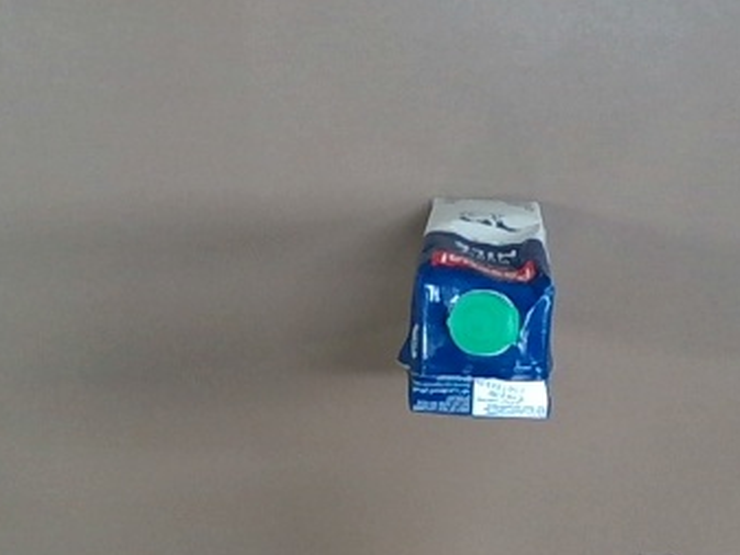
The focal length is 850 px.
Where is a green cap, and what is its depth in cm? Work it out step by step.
Location: (484, 321)
Endpoints: (449, 323), (519, 323)
Apparent size = 519 - 449 = 70 px
Actual size ≈ 3.4 cm
Distance from the camera = focal length × actual size / apparent size = 850 × 3.4 / 70 = 41.3 cm
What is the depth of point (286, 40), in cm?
58.8
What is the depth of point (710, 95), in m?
0.588
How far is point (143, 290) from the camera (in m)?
0.628
